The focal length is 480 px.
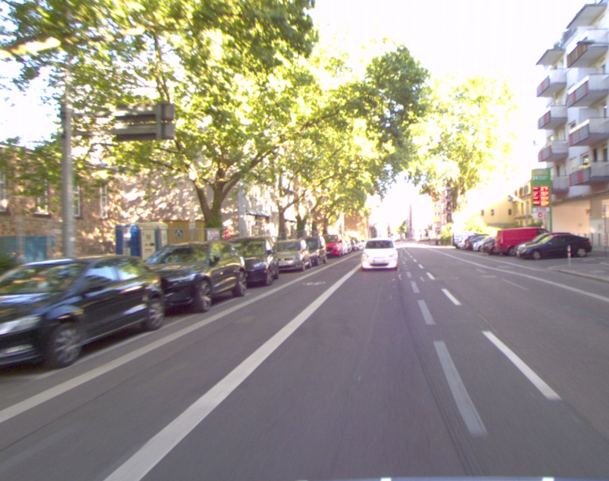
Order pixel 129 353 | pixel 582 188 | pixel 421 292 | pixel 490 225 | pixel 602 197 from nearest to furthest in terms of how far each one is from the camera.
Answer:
pixel 129 353
pixel 421 292
pixel 602 197
pixel 582 188
pixel 490 225

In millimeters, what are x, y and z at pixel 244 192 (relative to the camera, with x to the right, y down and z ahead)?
(-4862, -4311, 44568)

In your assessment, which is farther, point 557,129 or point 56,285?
point 557,129

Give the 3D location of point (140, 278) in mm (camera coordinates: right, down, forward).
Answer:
(-2820, 674, 9287)

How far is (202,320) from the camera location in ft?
36.2

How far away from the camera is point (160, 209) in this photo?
151 ft

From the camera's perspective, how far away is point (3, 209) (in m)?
33.4

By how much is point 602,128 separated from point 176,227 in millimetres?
28074

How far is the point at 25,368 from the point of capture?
6384mm

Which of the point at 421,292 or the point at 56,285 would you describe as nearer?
the point at 56,285

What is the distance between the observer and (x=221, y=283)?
12.6 metres

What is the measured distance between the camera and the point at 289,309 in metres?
11.7

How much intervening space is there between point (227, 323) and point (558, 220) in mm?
38946

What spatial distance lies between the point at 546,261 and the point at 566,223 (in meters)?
17.9

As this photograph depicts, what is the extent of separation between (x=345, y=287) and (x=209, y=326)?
6385mm

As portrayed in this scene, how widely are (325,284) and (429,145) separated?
58.4m

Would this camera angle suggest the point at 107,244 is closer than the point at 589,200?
No

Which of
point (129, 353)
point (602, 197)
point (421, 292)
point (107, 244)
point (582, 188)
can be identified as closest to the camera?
point (129, 353)

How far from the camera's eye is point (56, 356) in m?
6.85

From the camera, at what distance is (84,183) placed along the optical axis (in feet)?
96.4

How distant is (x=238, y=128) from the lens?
19425mm

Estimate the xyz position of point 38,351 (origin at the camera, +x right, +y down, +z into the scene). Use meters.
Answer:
(-3.10, 1.34, 6.45)

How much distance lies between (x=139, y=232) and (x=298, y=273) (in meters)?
9.13
